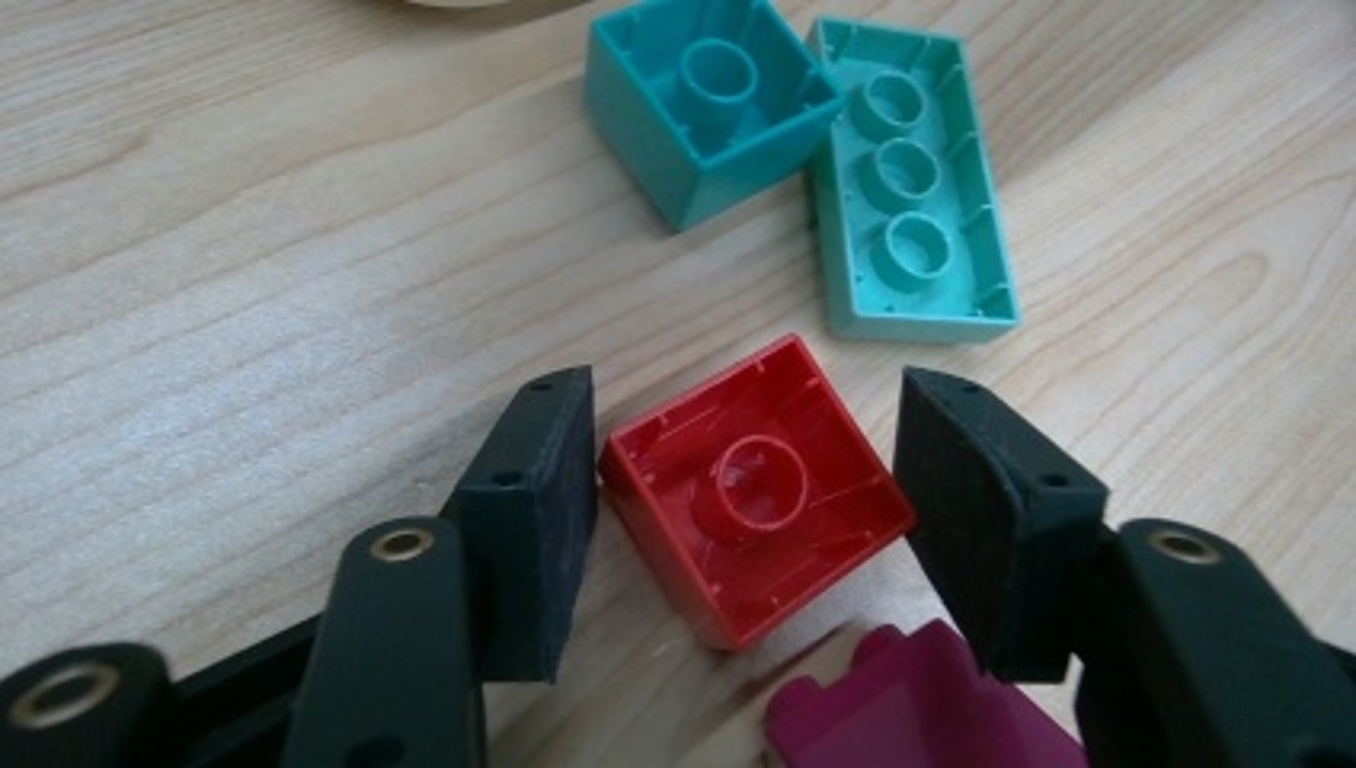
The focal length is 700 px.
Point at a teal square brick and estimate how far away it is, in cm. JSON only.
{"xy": [705, 104], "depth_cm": 11.2}
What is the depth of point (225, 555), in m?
0.096
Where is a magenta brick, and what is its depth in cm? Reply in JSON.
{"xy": [913, 712], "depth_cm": 9.1}
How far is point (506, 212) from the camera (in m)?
0.122
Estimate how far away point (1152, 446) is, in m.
0.136
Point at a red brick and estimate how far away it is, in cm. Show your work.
Location: (753, 513)
Opposite edges: (686, 396), (818, 596)
Size in pixels = √((818 − 686)² + (596 − 396)²) = 240 px
Real size ≈ 2.9 cm
Depth = focal length × real size / size in pixels = 700 × 2.9 / 240 = 8.5 cm
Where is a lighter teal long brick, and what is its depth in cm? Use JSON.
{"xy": [913, 193], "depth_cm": 13.3}
